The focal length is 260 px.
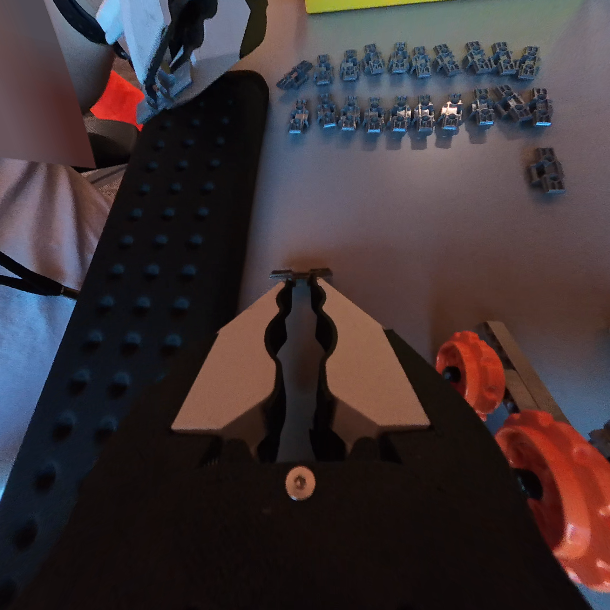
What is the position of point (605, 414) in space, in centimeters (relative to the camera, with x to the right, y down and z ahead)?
(14.6, 5.3, 12.4)

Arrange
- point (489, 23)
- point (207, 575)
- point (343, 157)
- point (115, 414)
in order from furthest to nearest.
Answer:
point (489, 23) > point (343, 157) > point (115, 414) > point (207, 575)

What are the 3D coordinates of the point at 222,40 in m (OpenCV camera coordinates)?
(-0.045, -0.145, 0.140)

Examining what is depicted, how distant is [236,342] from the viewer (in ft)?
0.300

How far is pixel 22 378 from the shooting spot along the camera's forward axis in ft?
0.547

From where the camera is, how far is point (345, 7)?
0.257 m

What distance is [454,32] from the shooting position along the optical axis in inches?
9.21

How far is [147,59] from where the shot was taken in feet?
0.364

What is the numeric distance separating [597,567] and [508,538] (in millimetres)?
34

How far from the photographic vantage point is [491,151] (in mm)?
185

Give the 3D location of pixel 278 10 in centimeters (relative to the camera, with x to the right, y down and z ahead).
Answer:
(-2.9, -31.7, 27.5)

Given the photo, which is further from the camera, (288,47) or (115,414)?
(288,47)

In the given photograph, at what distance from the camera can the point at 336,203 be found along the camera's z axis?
0.600 feet

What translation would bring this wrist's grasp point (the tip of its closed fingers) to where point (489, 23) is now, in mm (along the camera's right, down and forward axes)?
(169, -242, 79)

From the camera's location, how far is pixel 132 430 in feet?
0.208

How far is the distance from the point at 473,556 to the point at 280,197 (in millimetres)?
196

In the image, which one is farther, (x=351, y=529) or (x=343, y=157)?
(x=343, y=157)

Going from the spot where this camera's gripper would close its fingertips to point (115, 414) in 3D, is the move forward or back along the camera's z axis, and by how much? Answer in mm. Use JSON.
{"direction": "back", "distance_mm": 26}

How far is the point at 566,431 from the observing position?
0.222 ft

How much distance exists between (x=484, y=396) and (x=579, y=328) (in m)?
0.089

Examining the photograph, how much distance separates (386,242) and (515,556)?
15.2cm

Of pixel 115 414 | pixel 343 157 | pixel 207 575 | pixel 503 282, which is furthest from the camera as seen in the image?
pixel 343 157

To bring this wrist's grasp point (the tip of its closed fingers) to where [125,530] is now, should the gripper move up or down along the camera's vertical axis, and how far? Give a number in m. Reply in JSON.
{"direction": "down", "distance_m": 0.052}

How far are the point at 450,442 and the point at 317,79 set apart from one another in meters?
0.281

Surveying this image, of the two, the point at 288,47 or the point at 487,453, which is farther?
the point at 288,47

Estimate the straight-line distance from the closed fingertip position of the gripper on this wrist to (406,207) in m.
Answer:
0.092

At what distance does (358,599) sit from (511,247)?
0.614ft
